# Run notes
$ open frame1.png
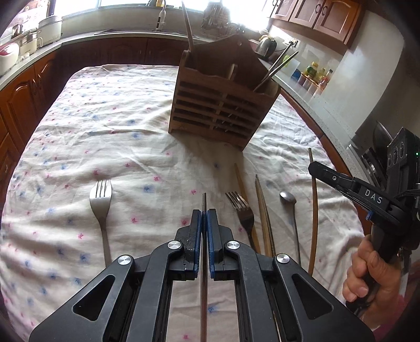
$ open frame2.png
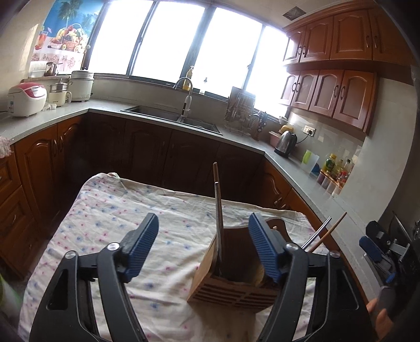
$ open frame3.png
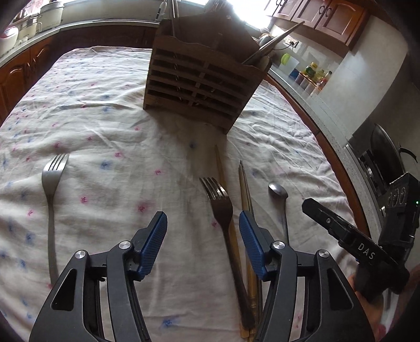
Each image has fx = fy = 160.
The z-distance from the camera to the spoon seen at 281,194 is 212 millimetres.
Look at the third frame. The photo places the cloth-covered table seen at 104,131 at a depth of 171 millimetres.
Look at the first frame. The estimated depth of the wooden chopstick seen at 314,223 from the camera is 164 millimetres.
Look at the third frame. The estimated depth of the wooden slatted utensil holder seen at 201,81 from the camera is 188 millimetres.
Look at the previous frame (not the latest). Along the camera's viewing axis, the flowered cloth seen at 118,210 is 351 millimetres out.
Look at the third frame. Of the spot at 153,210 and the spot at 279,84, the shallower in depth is the spot at 153,210.
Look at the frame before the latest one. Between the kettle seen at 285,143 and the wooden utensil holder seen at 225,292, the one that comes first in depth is the wooden utensil holder.
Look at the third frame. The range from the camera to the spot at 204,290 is 117 millimetres.
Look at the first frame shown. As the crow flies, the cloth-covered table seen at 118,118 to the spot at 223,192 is 221 millimetres.
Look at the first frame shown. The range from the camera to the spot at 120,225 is 158 millimetres.
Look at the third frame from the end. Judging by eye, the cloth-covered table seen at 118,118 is 253 millimetres from the camera.
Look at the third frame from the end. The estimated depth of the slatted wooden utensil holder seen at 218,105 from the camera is 226 millimetres.
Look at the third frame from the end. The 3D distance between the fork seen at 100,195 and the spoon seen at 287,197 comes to 281 millimetres.
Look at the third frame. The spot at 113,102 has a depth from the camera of 205 millimetres.
